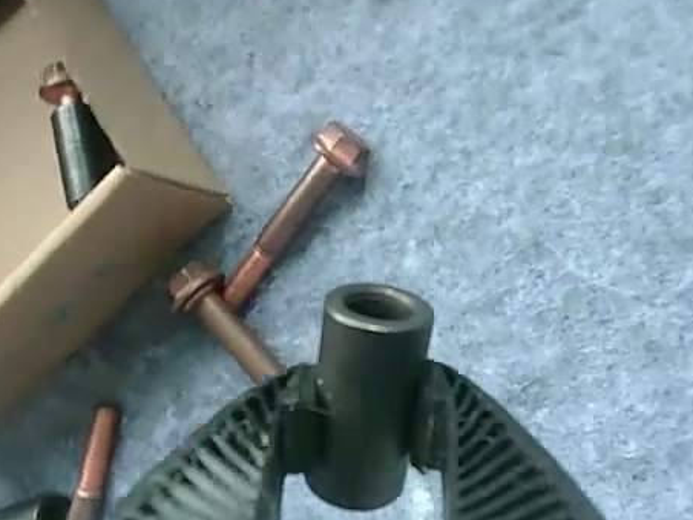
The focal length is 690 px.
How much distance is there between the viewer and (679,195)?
0.182m

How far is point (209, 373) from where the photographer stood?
0.239m

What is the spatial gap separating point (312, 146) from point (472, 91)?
5.6 cm

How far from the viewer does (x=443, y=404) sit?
0.112m

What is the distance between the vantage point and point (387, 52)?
21.9 cm

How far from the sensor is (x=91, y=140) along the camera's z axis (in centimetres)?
24.6

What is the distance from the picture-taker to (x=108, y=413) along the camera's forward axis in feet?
0.820

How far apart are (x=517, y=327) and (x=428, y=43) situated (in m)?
0.092

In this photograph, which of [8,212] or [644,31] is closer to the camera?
[644,31]

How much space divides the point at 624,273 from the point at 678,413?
1.56 inches

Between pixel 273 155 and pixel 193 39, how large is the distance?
0.055 m

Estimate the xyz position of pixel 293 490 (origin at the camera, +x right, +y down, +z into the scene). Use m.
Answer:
(-0.017, 0.073, 0.224)

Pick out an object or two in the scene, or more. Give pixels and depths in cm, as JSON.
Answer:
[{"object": "smooth black tubular sleeve", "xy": [368, 359], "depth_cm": 11.0}]

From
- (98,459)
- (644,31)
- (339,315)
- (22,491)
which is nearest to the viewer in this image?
(339,315)

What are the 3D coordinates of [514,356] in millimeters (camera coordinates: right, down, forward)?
(49, 28, 197)

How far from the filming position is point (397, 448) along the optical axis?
117 millimetres

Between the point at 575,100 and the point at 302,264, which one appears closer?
the point at 575,100

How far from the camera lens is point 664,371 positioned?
0.594ft
